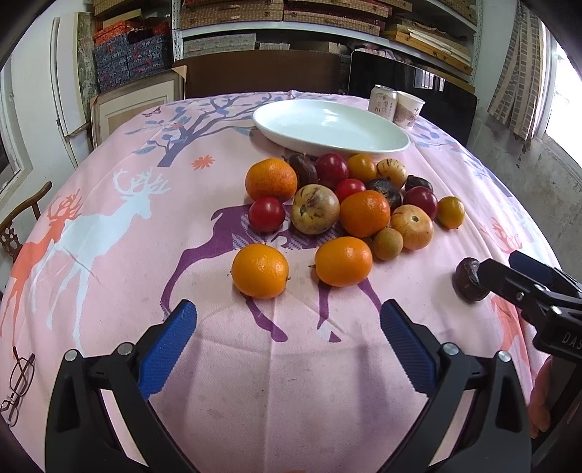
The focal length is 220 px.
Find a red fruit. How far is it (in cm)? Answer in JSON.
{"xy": [267, 212], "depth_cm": 17.8}
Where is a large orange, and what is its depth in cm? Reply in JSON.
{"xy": [269, 178], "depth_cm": 18.4}
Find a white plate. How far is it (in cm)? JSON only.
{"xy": [312, 127], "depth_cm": 35.7}
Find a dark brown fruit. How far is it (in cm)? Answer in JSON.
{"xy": [465, 279], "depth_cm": 14.6}
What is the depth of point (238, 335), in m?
0.131
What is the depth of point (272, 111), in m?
0.355
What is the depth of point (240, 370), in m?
0.116
